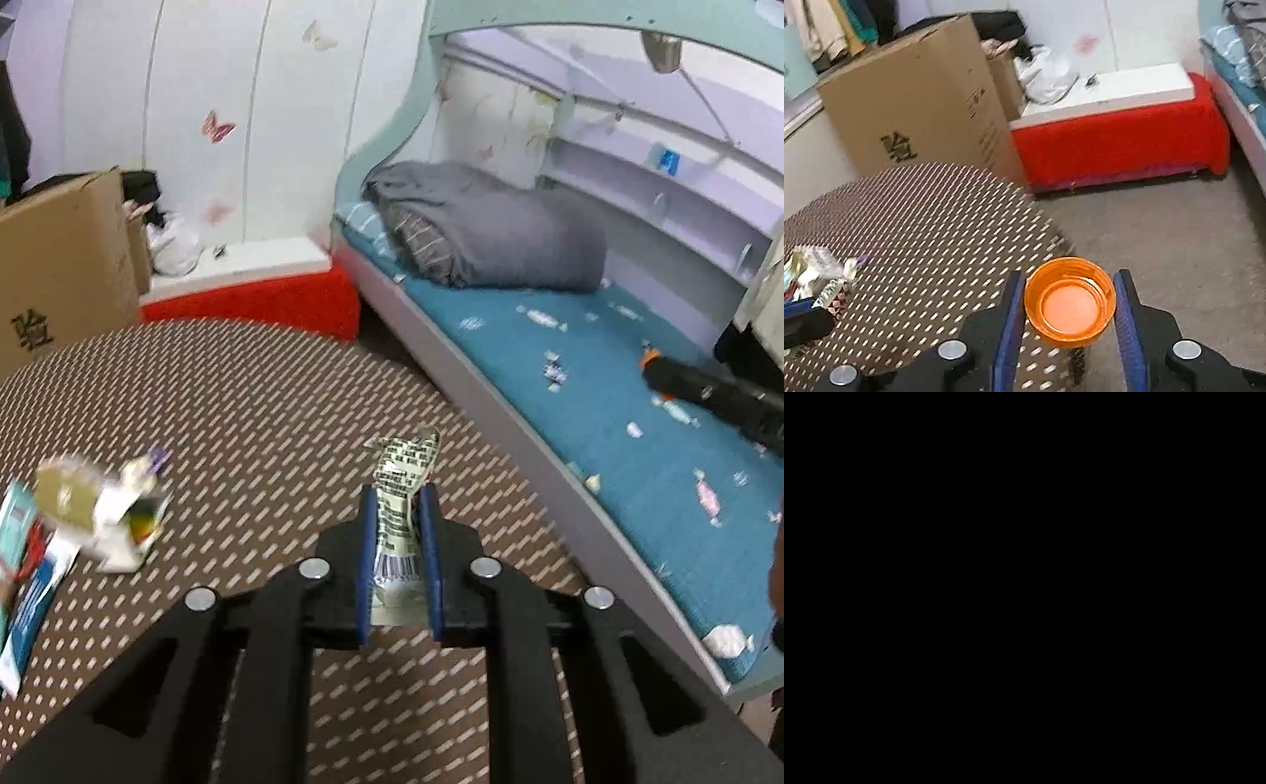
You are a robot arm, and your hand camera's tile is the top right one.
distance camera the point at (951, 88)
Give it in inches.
37 inches
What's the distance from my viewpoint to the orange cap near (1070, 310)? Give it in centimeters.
11 centimeters
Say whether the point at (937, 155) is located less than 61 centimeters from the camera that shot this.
No
